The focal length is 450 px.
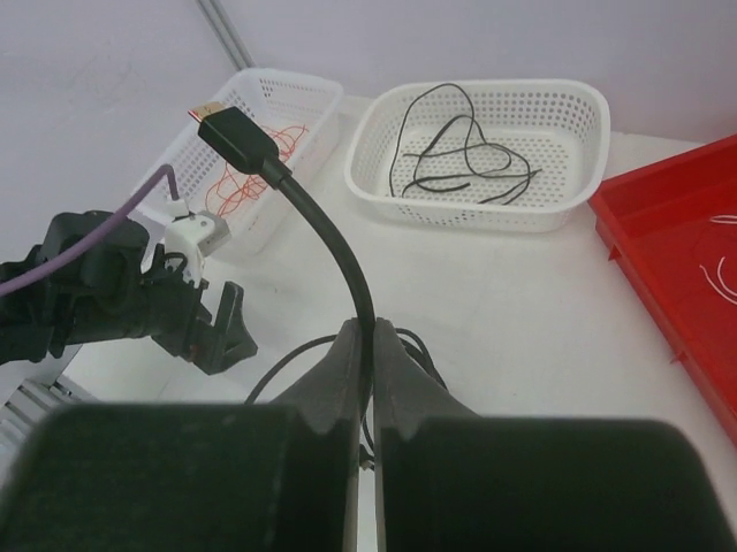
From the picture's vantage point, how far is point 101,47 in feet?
2.34

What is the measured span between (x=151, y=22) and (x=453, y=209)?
62.7 cm

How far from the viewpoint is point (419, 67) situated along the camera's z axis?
74.8 cm

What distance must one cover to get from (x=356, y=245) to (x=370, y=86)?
0.34m

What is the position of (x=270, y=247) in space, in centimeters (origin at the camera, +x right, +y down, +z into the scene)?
(-16.7, -5.7, 75.1)

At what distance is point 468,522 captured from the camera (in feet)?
0.10

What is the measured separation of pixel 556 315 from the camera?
0.57m

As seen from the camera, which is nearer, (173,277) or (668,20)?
(173,277)

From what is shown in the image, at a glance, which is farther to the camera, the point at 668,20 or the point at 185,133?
the point at 185,133

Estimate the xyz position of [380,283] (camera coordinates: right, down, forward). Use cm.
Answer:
(1.6, 0.2, 66.1)

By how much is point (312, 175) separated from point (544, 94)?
38.9 cm

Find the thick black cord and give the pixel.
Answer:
(332, 245)

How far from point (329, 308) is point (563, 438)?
633mm

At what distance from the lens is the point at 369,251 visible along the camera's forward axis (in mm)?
694

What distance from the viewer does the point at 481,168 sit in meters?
0.71

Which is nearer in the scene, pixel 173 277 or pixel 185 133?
pixel 173 277

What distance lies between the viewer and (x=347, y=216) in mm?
741

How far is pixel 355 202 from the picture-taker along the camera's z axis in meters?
0.75
